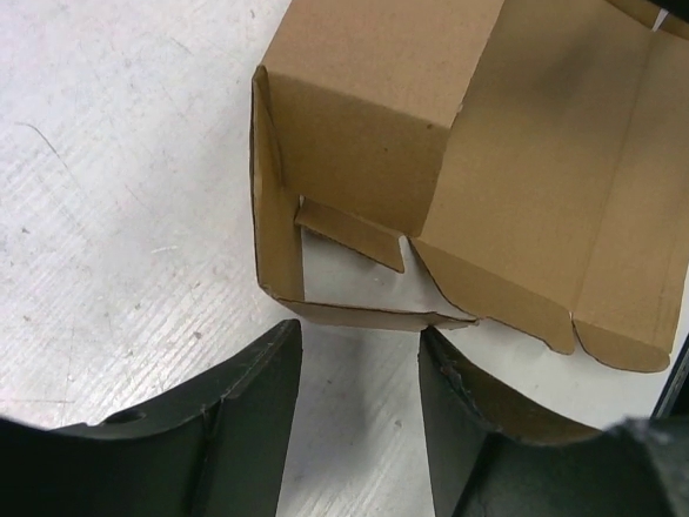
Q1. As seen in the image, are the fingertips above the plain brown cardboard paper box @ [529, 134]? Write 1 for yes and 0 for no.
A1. 0

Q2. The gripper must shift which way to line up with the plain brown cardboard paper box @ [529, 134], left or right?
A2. right

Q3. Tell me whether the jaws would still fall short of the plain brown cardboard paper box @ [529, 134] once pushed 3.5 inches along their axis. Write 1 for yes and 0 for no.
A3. 1

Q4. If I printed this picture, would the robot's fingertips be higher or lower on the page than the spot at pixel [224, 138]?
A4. lower

